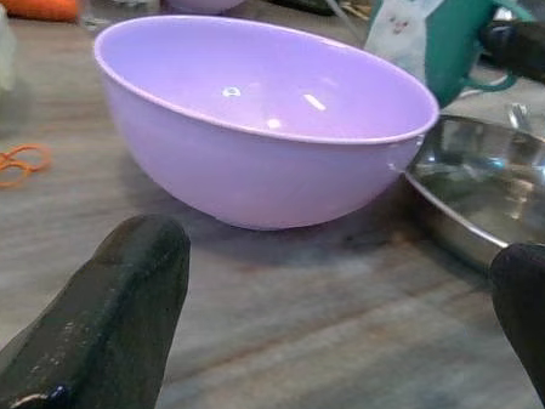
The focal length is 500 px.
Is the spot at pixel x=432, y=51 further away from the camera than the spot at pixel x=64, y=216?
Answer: Yes.
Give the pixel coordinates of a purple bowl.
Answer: x=267, y=113
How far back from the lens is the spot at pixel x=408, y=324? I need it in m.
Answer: 0.182 meters.
